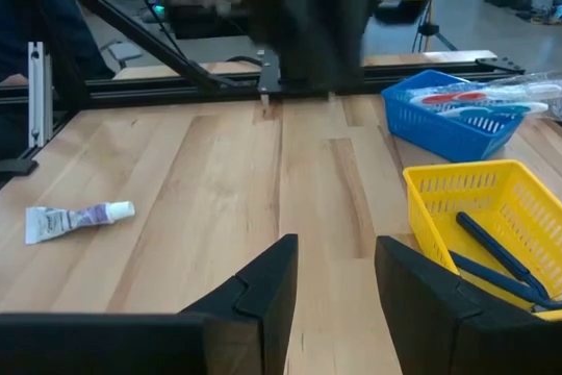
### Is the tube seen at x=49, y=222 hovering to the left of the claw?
yes

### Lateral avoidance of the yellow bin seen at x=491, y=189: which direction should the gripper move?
left

